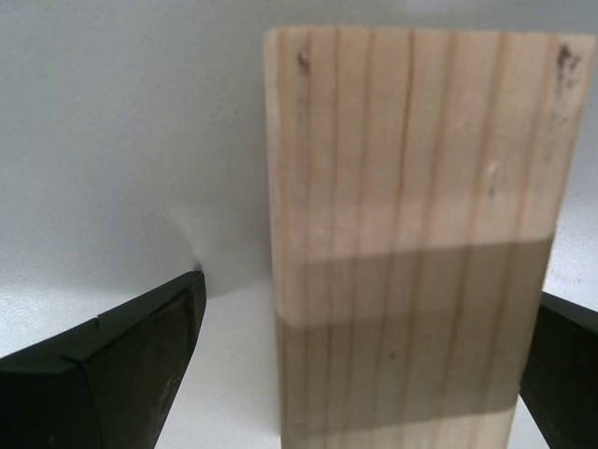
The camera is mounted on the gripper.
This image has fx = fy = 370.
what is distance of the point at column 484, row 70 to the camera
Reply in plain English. From the viewpoint of this photo, the point at column 484, row 70 is 5.1 centimeters away.
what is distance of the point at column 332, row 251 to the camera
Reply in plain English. From the viewpoint of this photo, the point at column 332, row 251 is 5.9 centimeters away.
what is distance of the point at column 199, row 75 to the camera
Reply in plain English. From the viewpoint of this photo, the point at column 199, row 75 is 9.4 centimeters away.
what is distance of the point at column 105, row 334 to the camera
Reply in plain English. From the viewpoint of this photo, the point at column 105, row 334 is 6.7 centimeters away.
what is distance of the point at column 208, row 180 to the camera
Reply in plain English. From the viewpoint of this photo, the point at column 208, row 180 is 10.3 centimeters away.
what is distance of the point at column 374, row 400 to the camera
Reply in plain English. From the viewpoint of this photo, the point at column 374, row 400 is 7.0 centimeters away.
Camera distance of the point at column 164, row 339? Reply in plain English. The camera is separated from the point at column 164, row 339 by 8.2 centimeters.
